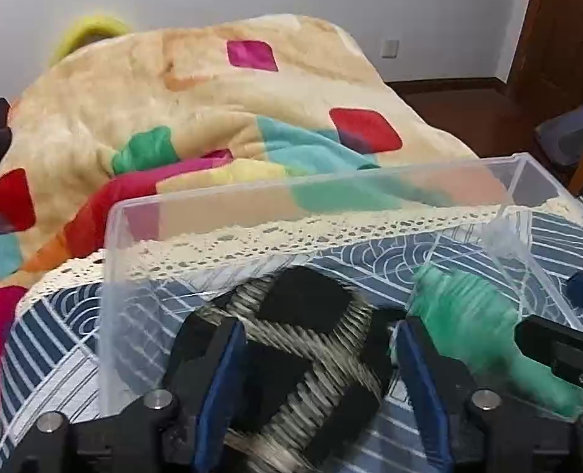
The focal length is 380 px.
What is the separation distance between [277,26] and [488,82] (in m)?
1.840

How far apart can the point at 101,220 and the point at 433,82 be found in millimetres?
1944

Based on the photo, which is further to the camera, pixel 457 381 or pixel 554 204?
pixel 554 204

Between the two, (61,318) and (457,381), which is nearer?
(457,381)

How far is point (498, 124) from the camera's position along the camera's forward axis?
1.705 m

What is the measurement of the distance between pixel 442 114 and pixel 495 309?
1787mm

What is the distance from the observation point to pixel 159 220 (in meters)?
0.181

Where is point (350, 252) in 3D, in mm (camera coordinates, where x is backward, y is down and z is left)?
(-254, 11, -39)

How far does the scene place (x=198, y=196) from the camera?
180 millimetres

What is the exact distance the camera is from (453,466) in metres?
0.063

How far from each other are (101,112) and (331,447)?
54.5cm

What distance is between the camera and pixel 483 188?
233 mm

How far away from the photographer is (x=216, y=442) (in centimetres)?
8.0

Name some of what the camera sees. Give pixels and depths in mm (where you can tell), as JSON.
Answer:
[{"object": "bright patchwork blanket", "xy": [198, 109], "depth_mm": 498}, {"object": "clear plastic bin", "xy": [310, 196]}, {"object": "black-and-grey woven soft ball", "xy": [304, 363], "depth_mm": 149}, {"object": "green knitted soft toy", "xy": [472, 326], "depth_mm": 173}]

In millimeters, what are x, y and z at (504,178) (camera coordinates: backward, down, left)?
(-227, -39, -143)

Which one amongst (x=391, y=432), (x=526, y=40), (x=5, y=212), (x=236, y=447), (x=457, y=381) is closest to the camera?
(x=457, y=381)

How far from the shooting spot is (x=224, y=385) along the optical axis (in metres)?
0.093

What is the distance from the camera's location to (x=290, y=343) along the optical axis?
0.154m
